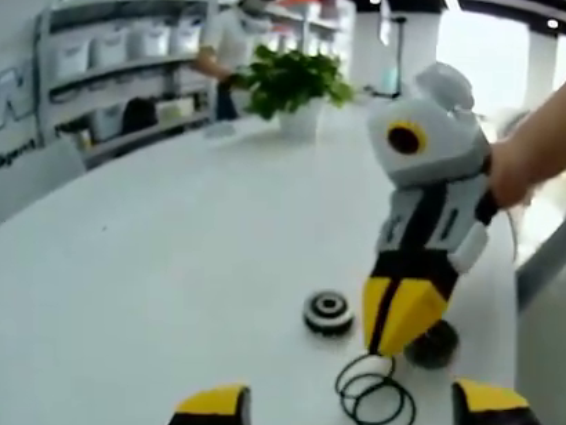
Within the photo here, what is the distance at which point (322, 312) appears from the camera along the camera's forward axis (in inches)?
8.82

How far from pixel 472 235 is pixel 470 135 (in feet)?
0.208

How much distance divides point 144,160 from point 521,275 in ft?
3.250

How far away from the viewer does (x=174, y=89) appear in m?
2.515

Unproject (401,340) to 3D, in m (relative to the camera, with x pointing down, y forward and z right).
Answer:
(0.070, 0.141, 0.064)

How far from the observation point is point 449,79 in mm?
156

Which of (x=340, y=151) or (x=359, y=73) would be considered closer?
(x=340, y=151)

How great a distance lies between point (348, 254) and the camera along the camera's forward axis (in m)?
0.325

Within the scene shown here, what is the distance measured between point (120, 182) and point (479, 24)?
5300 millimetres

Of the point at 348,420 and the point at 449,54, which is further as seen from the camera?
the point at 449,54

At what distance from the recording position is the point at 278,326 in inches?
9.46

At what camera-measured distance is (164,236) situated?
40.6cm

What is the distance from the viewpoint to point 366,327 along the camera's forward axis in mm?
159

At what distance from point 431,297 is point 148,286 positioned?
29.3 cm

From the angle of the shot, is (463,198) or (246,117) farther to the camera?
(246,117)

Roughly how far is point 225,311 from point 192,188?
0.366m

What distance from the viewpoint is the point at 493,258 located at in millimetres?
287

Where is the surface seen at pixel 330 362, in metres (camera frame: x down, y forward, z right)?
(0.114, 0.201, 0.033)

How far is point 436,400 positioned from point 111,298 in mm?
343

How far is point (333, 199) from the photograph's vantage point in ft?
1.527

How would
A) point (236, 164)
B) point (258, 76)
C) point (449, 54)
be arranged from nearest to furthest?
point (236, 164) < point (258, 76) < point (449, 54)

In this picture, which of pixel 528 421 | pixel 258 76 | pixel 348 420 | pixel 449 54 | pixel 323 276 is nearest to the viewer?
pixel 528 421

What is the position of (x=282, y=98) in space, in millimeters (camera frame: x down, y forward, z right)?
(-329, 809, -14)
